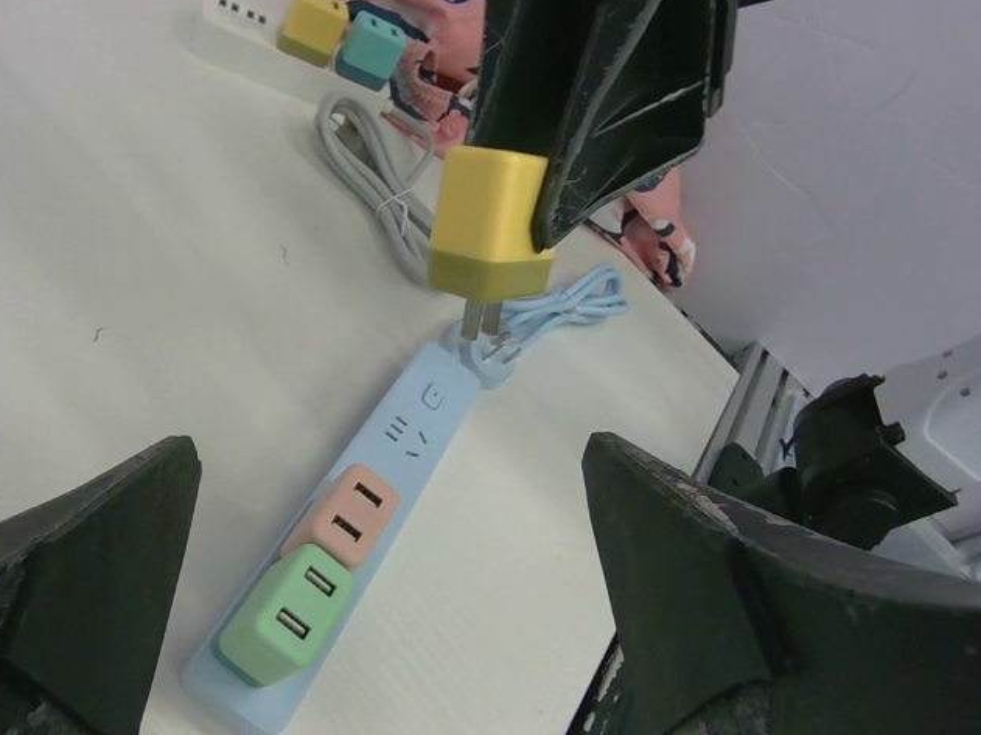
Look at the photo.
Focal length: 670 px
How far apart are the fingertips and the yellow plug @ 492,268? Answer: 7.5 centimeters
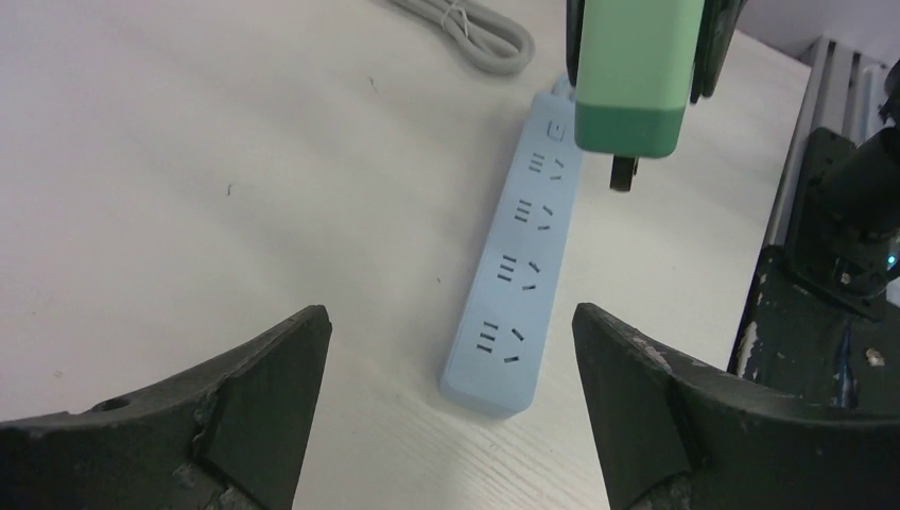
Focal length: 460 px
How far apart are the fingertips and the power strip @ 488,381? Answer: 7.8 centimeters
